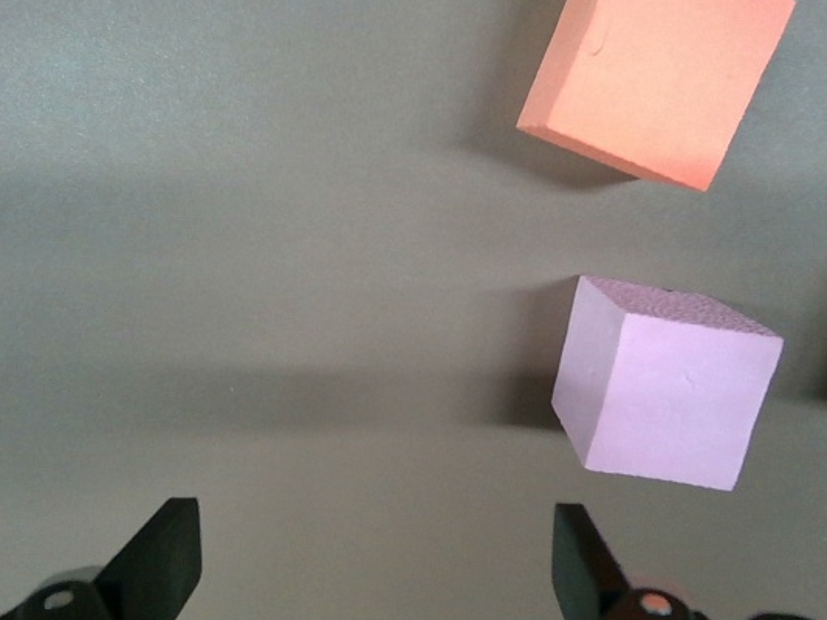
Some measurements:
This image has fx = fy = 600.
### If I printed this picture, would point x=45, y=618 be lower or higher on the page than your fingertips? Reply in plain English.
Point x=45, y=618 is lower in the picture.

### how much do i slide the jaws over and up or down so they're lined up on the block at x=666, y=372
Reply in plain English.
Correction is 0.102 metres to the right and 0.033 metres up.

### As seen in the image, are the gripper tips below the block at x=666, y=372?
Yes.

